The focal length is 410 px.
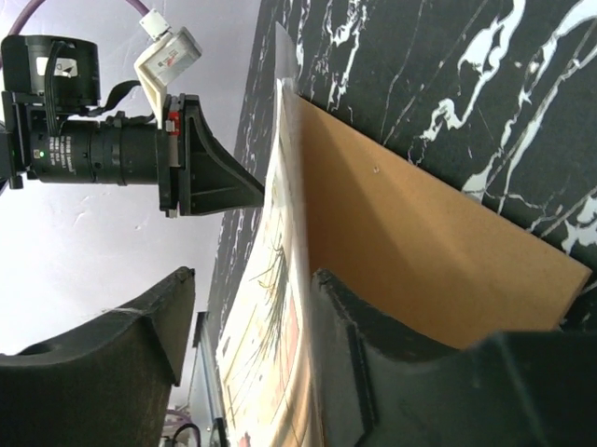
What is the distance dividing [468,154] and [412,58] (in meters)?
0.07

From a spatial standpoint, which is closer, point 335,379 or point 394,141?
point 335,379

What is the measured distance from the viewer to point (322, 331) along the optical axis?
11.5cm

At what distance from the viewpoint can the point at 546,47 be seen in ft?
0.48

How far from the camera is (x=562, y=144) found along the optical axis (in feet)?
0.46

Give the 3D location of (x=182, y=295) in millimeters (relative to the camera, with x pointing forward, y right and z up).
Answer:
(121, -35, -22)

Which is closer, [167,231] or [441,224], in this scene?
[441,224]

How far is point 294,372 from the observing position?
0.32 metres

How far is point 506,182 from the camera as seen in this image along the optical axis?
0.16 meters

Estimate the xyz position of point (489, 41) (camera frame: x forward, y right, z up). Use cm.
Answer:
(16.9, 7.7, 7.4)

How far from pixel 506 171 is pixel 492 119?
2.3 centimetres

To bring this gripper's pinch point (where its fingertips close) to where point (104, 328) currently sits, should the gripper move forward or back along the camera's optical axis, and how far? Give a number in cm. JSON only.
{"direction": "back", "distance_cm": 6.4}

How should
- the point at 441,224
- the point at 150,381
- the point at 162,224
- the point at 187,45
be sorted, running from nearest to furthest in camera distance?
the point at 150,381
the point at 441,224
the point at 187,45
the point at 162,224

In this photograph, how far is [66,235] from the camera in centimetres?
57.3

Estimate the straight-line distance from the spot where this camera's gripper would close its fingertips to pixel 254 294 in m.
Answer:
0.29

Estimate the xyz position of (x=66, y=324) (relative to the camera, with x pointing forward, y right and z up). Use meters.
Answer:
(0.646, -0.388, -0.169)

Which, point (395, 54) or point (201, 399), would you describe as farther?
point (201, 399)

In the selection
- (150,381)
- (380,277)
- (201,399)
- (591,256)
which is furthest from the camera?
(201,399)

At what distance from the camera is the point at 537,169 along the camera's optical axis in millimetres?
146

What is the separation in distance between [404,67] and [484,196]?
0.09 m

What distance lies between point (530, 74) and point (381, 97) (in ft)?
0.32

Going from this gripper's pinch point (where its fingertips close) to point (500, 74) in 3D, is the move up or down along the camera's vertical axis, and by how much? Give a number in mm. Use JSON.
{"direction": "up", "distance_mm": 77}

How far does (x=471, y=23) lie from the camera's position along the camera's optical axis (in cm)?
17.9

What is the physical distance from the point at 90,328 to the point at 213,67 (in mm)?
499

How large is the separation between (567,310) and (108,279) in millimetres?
637

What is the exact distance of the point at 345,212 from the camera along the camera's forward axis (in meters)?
0.26

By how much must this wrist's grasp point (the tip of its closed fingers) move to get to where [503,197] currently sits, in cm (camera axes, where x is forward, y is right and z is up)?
(1.0, 9.6, 2.9)
